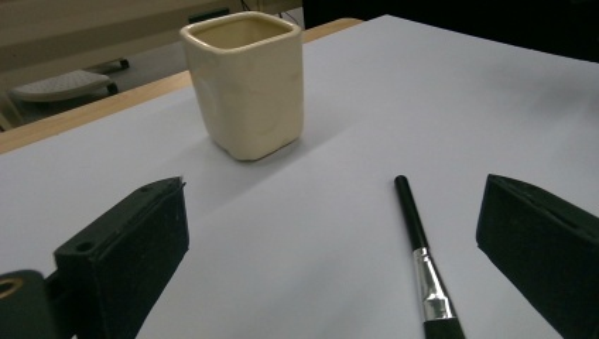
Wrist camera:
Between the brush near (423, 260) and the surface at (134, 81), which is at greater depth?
the surface at (134, 81)
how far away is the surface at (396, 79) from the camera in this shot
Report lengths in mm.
408 millimeters
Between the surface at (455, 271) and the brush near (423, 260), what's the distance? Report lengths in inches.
0.8 inches
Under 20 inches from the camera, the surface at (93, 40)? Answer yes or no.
no
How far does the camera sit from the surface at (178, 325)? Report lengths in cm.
18.0 centimeters
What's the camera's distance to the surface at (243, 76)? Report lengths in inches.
8.9 inches
